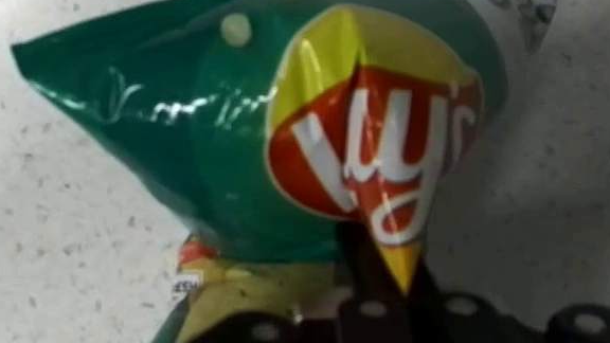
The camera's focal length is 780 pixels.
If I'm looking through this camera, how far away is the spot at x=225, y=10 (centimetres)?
14.4 centimetres.
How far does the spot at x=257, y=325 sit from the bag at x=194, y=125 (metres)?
0.040 metres.
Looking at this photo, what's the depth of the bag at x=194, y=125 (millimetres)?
140 millimetres.
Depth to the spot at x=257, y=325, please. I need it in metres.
0.120 metres.
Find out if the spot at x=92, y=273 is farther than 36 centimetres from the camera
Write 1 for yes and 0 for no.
0
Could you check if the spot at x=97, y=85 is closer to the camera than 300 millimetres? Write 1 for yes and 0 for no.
1
